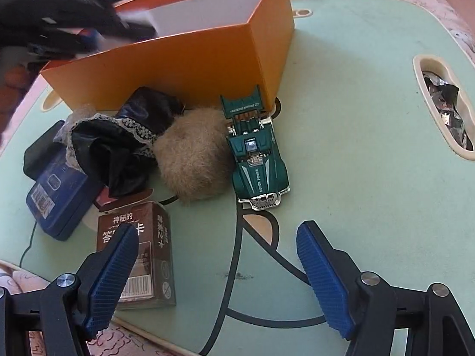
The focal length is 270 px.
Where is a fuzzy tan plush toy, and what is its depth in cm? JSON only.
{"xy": [192, 152], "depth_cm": 15.3}
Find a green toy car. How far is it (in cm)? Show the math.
Position in the image: (259, 177)
Opposite edges: (233, 155), (276, 143)
Span in pixels = √((276 − 233)² + (155 − 143)²) = 45 px
True span ≈ 2.4 cm
Depth = focal length × true span / span in pixels = 270 × 2.4 / 45 = 14.4 cm
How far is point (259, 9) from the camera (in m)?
0.15
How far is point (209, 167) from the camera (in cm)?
15.0
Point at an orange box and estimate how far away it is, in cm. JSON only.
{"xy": [225, 30], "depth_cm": 14.1}
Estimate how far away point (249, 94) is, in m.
0.18
